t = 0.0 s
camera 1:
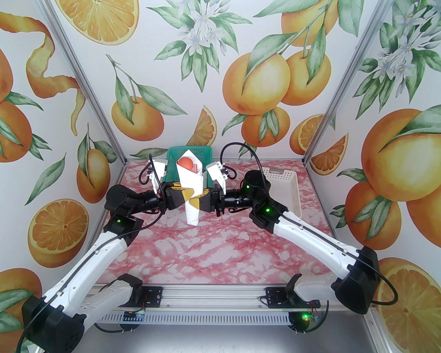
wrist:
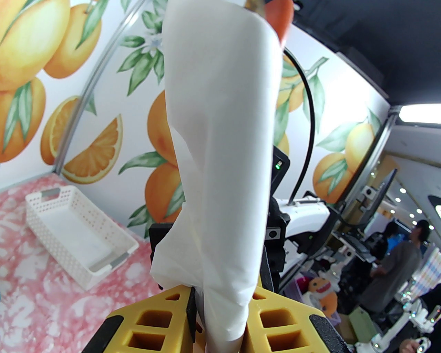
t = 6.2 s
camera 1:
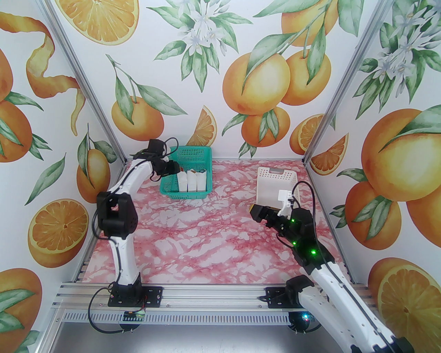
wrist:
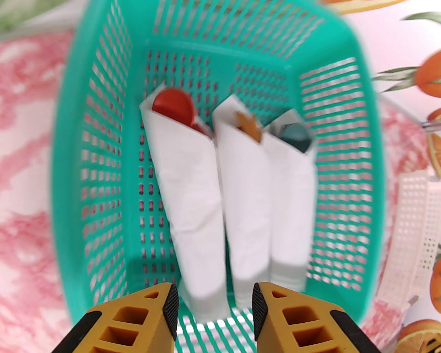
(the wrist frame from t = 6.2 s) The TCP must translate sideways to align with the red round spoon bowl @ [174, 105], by 2 centimetres to the left.
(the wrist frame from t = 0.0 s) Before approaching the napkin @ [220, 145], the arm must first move 1 centimetre to the right and 6 centimetres up.
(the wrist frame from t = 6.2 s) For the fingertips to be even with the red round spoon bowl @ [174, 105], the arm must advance 14 centimetres.
